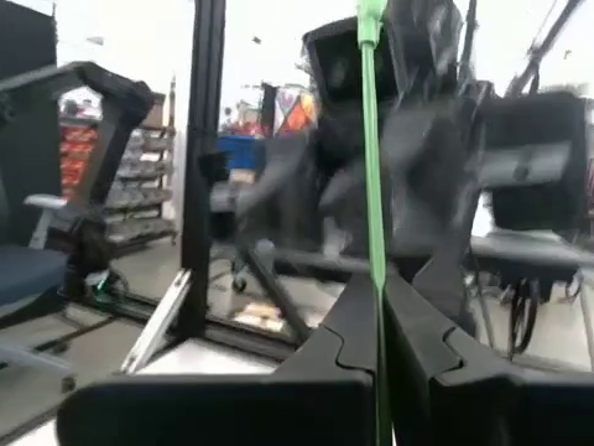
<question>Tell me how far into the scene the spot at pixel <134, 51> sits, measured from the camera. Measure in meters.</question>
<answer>3.63 m</answer>
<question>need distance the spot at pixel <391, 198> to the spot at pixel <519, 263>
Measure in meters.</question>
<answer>0.81 m</answer>
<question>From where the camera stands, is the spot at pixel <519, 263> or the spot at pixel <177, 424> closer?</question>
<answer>the spot at pixel <177, 424></answer>
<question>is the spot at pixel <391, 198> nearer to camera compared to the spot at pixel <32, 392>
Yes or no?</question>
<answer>yes</answer>
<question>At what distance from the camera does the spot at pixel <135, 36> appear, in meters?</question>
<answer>3.61 m</answer>
